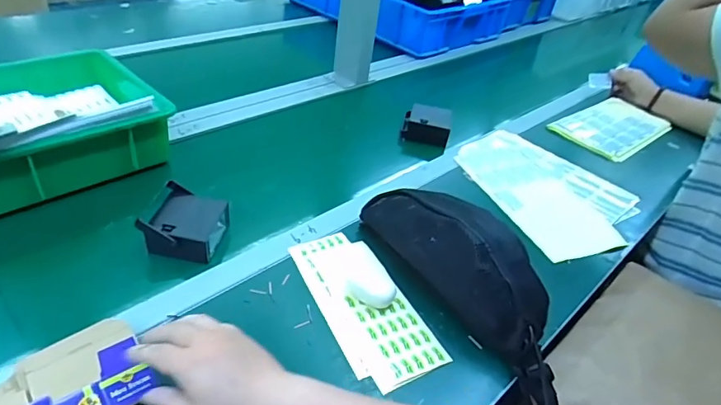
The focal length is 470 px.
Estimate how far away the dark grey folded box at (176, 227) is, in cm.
61.1
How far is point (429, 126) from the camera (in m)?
0.87
